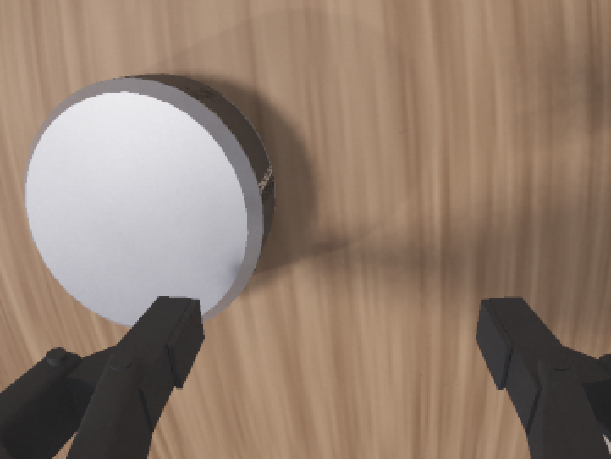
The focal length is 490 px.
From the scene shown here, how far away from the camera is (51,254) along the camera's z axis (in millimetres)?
151

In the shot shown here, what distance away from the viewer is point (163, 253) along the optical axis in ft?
0.48

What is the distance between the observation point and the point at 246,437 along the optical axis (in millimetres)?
217

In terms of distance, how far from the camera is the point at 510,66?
152 mm

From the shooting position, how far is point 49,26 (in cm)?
15.9

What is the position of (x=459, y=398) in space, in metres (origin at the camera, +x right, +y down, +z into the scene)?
(0.067, 0.076, 0.201)

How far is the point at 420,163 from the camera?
167 millimetres

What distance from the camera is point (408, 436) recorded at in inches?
8.27

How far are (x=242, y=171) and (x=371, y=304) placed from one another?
0.08 metres

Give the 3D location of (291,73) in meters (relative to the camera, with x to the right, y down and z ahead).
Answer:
(-0.005, -0.052, 0.159)

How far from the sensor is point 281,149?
0.554 feet

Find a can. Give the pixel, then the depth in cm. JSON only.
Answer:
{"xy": [149, 195], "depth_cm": 14.1}
